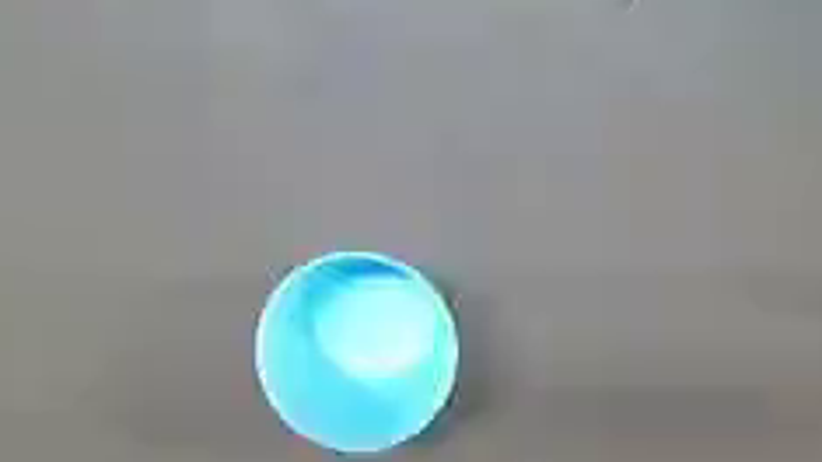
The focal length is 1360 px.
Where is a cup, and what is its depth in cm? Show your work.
Position in the image: (358, 351)
Opposite edges: (358, 253), (358, 453)
Size in pixels = 453 - 253 = 200 px
True size ≈ 8.3 cm
Distance = focal length * true size / size in pixels = 1360 * 8.3 / 200 = 56.4 cm
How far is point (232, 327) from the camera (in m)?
0.596
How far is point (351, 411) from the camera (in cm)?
55.8
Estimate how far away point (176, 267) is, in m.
0.594
